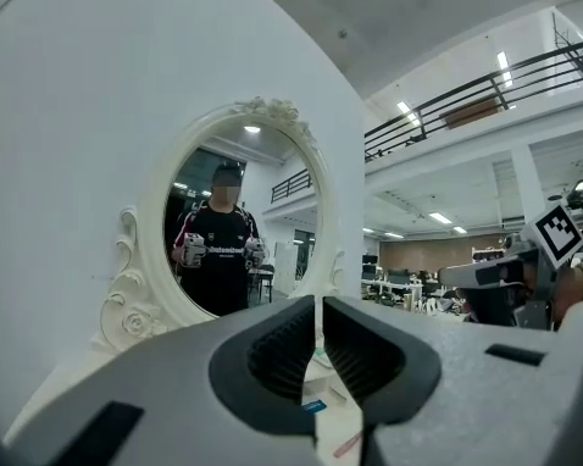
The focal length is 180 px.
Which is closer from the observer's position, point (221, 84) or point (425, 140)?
point (221, 84)

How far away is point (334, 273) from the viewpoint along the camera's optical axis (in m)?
0.593

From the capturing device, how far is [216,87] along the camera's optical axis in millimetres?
416

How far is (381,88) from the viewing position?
299.1 cm

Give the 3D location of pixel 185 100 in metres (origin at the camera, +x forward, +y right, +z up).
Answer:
(0.379, -0.288, 0.331)

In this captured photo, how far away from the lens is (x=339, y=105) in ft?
2.341

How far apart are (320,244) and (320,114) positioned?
0.512 m

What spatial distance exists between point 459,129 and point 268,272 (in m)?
2.692

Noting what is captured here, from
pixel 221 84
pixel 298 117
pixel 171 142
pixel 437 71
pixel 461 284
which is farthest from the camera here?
pixel 437 71

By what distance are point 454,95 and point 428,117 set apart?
0.622 metres

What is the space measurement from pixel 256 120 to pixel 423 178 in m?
2.850

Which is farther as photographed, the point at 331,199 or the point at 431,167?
the point at 431,167

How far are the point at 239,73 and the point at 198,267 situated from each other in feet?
1.901

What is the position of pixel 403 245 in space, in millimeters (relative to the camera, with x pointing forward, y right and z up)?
(5347, 3604, -498)

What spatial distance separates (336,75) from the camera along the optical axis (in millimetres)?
724

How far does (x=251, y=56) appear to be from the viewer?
0.466 meters

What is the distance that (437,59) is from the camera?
199.1 centimetres

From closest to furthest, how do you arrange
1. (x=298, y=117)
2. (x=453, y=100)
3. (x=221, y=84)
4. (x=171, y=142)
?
(x=171, y=142), (x=221, y=84), (x=298, y=117), (x=453, y=100)

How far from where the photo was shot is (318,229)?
0.612 meters

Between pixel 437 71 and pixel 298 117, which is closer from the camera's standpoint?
pixel 298 117

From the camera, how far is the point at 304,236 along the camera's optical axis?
60.6 centimetres

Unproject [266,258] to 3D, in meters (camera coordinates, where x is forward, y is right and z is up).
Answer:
(0.545, -0.074, -0.074)

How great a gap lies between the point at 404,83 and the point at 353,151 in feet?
14.558
